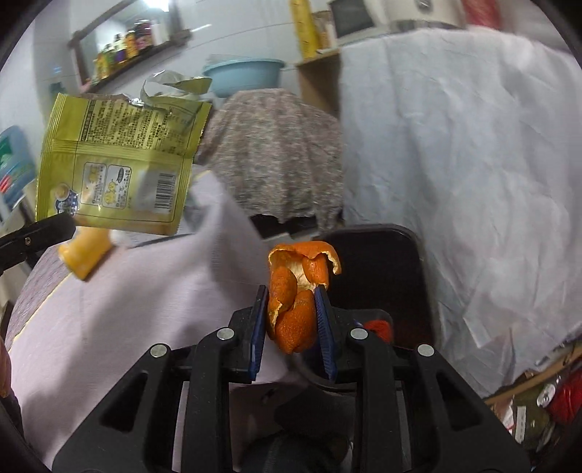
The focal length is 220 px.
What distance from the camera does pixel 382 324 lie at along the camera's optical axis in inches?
21.43

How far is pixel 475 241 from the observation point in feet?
0.724

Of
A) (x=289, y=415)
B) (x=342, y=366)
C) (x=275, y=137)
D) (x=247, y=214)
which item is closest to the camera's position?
(x=342, y=366)

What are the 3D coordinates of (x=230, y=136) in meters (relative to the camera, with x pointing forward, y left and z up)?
(0.727, 0.224, 0.350)

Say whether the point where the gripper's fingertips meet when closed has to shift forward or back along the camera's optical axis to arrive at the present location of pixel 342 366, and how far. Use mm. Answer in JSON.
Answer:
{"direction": "back", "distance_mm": 66}

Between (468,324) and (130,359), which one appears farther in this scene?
(468,324)

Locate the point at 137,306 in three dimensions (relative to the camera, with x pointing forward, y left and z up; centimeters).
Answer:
(17.5, 15.4, -7.1)

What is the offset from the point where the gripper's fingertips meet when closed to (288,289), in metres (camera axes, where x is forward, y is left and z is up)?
(-0.022, 0.003, 0.010)

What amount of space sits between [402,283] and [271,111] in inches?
27.05

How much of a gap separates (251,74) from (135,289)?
818 mm

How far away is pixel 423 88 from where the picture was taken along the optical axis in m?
0.261

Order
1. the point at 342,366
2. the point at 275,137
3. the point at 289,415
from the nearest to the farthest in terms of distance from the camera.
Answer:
the point at 342,366, the point at 289,415, the point at 275,137

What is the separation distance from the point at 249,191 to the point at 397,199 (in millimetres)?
598

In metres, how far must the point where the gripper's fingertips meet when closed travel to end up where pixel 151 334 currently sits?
0.132

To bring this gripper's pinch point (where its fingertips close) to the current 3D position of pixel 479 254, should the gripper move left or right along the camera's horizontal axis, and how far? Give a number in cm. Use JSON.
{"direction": "right", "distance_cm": 24.0}

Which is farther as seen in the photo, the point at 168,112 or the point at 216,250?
the point at 216,250

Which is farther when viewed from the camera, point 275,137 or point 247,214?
point 247,214

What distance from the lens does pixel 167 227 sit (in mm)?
147

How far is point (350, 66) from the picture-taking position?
45.3cm

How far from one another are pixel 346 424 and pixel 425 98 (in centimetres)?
86.1

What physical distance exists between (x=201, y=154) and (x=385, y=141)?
62.5 centimetres

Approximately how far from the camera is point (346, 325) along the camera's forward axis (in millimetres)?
86

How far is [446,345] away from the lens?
0.283 meters

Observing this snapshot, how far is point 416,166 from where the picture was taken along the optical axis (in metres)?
0.343

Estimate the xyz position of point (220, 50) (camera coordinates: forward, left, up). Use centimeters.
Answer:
(83.4, 38.2, 96.9)

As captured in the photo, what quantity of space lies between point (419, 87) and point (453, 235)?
24.9 cm

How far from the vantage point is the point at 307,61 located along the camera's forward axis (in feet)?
2.639
